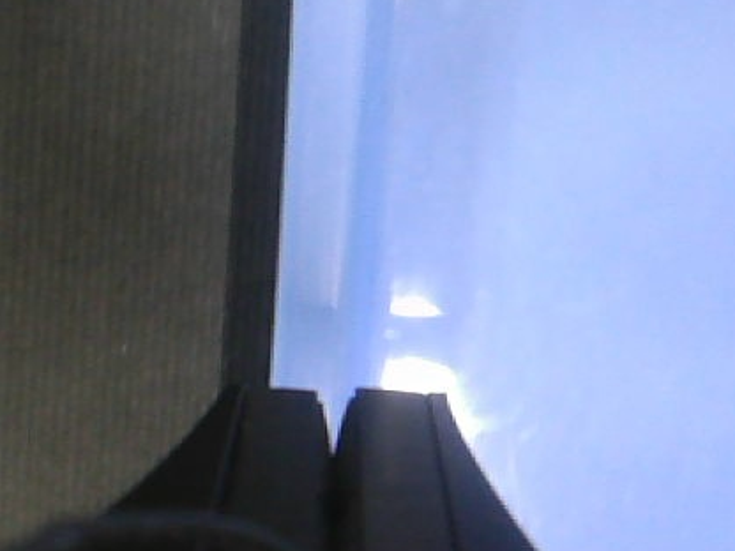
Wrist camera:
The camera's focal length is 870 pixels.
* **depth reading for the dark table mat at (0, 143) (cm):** 18.8
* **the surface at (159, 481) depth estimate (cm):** 8.7
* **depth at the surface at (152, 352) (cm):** 19.5
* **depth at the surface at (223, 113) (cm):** 19.5
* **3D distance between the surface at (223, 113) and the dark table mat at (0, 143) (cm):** 4.9
